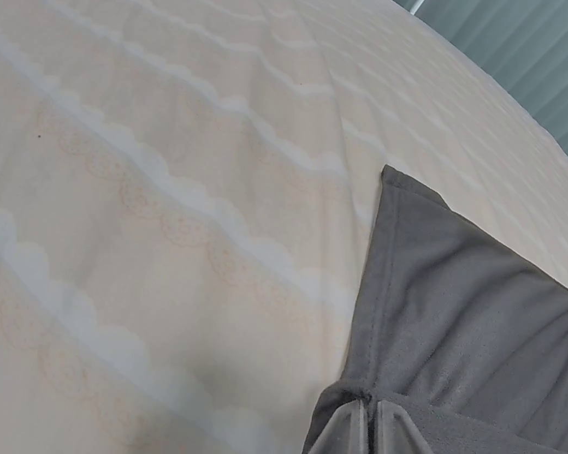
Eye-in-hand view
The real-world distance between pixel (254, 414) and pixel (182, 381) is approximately 3.2 cm.
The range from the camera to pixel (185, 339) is 11.3 cm.
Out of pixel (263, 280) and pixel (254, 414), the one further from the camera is pixel (263, 280).
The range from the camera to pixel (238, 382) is 10.9 cm.
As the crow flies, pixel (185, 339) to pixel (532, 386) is 22.8 cm.
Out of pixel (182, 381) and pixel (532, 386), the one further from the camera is pixel (532, 386).
